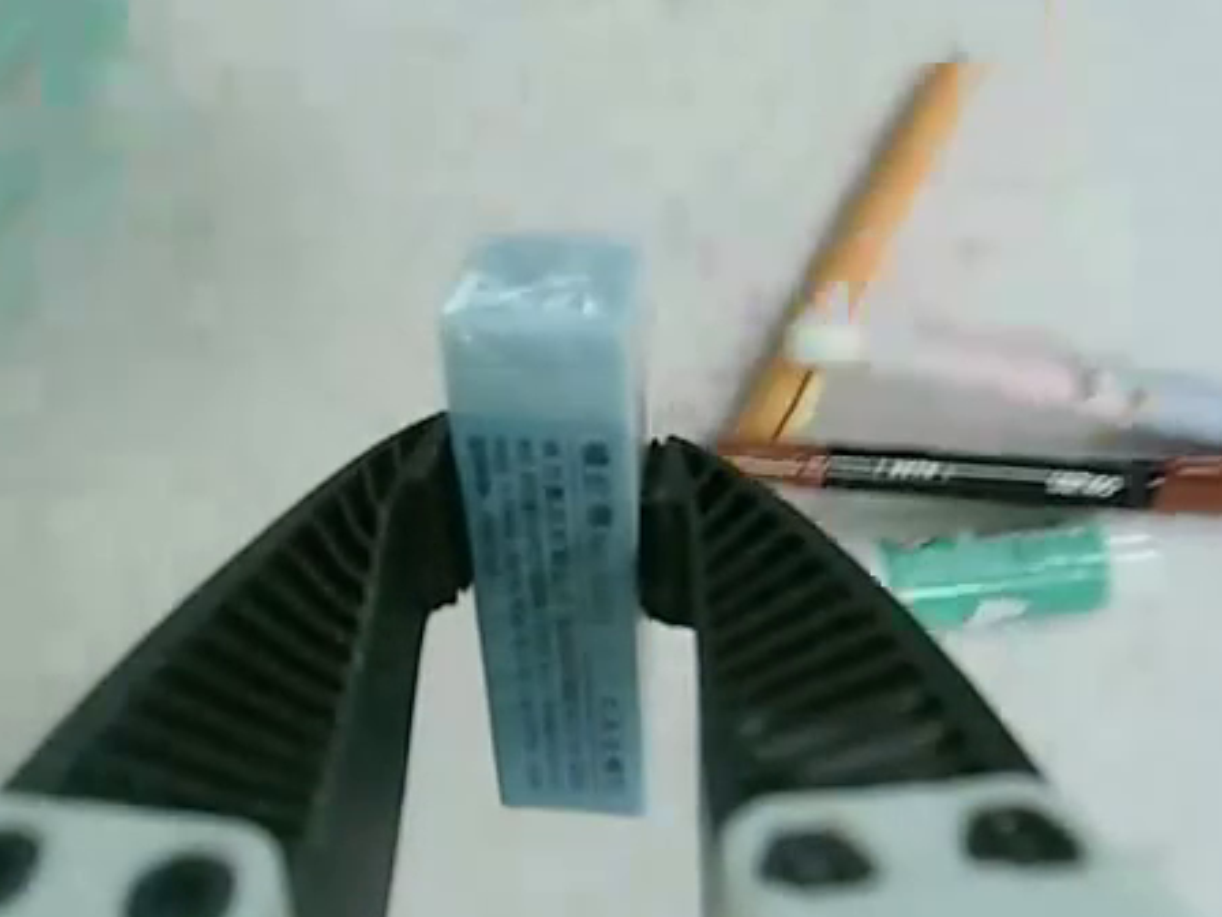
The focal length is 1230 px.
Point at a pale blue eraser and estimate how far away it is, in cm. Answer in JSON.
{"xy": [544, 315], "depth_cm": 11.7}
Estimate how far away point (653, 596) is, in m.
0.129
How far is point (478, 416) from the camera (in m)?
0.122
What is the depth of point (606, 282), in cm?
12.1
